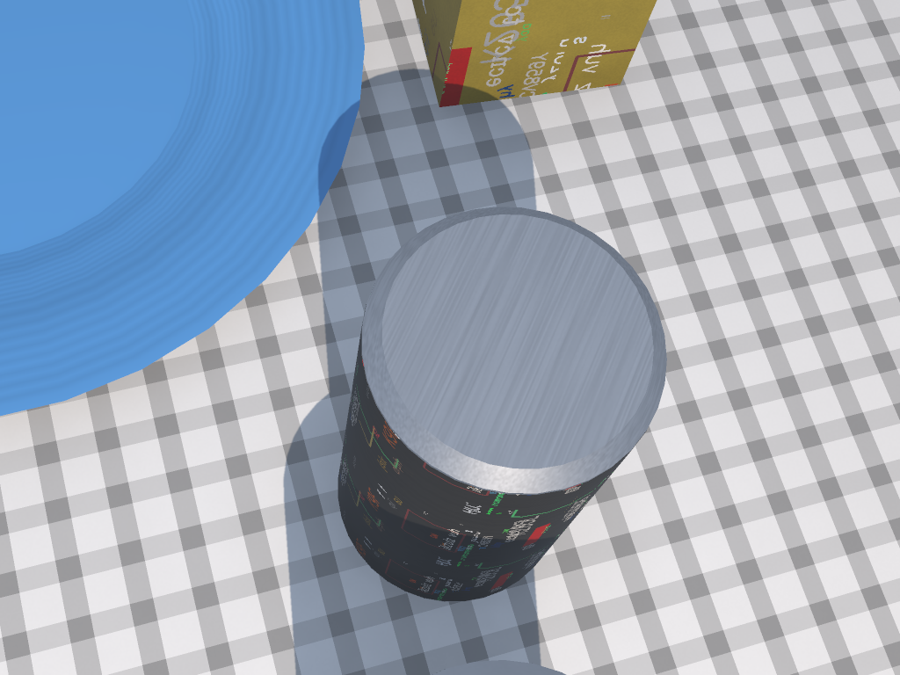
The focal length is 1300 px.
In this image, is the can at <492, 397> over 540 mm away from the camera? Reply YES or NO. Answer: NO
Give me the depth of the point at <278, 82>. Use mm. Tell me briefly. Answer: About 419 mm from the camera.
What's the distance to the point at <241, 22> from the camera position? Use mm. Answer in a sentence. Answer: I'd estimate 429 mm.
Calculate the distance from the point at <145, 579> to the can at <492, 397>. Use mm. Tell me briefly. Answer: approx 147 mm
